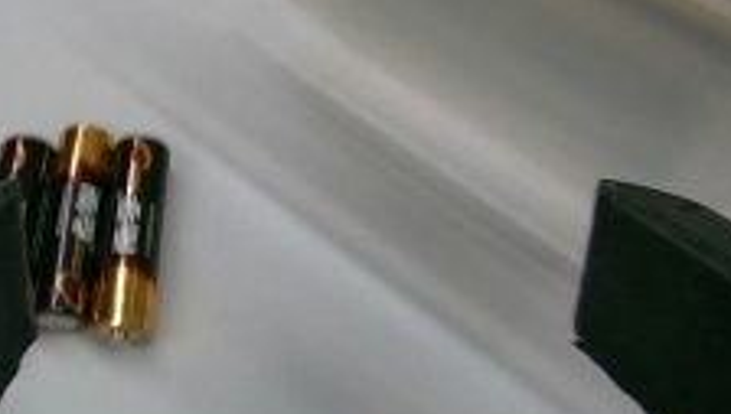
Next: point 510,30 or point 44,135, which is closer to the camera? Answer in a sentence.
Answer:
Point 44,135 sits closer.
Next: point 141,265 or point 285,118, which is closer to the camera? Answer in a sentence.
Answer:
Point 141,265 sits closer.
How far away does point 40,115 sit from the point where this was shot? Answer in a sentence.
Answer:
The camera is 0.178 meters from point 40,115.
